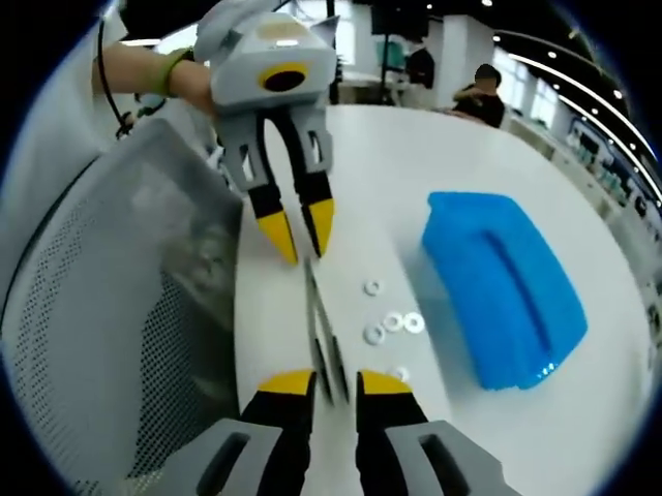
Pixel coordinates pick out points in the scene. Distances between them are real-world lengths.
**Question:** How far are the spot at pixel x=330, y=177 and the spot at pixel x=351, y=141 from each other? Round it.
**Answer:** Roughly 0.14 m

**Question:** Guess how far the spot at pixel x=503, y=338 is from the lens. Round it.
**Answer:** Roughly 0.10 m

**Question:** depth check: the spot at pixel x=335, y=435 beyond the spot at pixel x=330, y=177?
**Answer:** No

**Question:** Check: the spot at pixel x=304, y=174 nearer than 0.06 m to camera?
**Answer:** No

**Question:** what depth is the spot at pixel x=351, y=141 at
Round it.
**Answer:** Roughly 0.36 m

